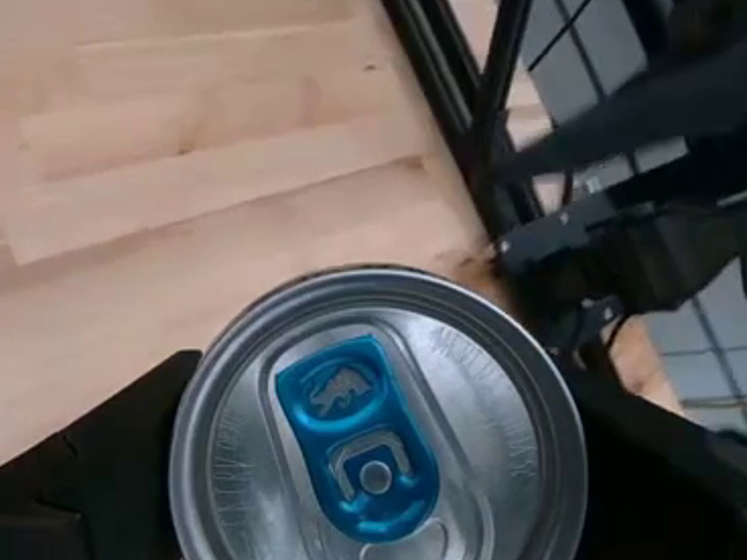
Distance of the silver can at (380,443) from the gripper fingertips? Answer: About 3 cm from the silver can at (380,443).
